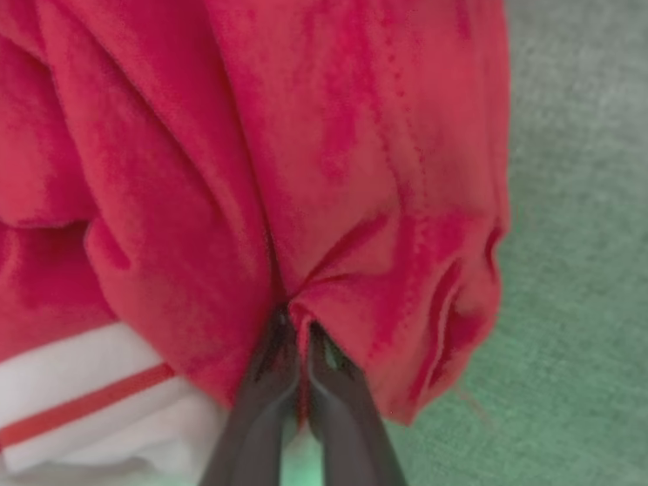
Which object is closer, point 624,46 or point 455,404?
point 624,46

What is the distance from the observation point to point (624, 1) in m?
0.069

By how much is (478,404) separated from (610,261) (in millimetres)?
38

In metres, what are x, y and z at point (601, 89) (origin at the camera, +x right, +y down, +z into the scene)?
(0.045, -0.025, 0.073)

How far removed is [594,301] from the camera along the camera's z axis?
82 millimetres

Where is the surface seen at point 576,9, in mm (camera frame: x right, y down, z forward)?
(40, -37, 70)

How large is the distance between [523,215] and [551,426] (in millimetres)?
44

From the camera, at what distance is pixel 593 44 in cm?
7.1

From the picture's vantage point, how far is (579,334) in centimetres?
8.4

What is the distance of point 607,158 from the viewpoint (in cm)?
7.5

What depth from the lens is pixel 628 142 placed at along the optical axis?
0.074m

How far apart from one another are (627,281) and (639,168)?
0.020 m

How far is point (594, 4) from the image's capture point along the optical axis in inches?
2.74

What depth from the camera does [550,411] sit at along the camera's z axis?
9.0 centimetres

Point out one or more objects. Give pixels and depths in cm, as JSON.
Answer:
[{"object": "green glow", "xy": [520, 449], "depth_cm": 9.3}]

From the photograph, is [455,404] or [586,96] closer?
[586,96]
